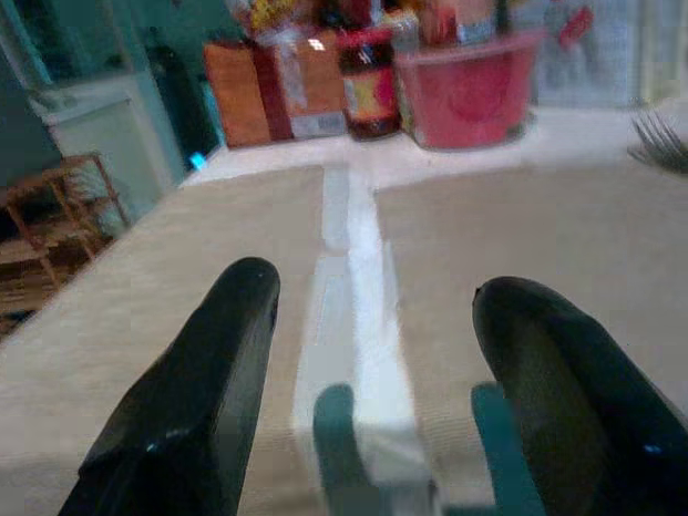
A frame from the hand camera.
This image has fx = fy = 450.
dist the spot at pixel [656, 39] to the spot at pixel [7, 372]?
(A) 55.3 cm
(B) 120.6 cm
A
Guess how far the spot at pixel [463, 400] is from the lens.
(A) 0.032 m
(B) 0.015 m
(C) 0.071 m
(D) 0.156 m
D
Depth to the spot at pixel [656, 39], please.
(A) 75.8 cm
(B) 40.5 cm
B
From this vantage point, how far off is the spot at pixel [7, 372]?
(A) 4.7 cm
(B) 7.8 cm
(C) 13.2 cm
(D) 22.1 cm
D
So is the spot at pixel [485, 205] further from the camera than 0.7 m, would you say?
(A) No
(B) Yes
A
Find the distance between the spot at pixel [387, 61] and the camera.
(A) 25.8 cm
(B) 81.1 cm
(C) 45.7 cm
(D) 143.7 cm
C
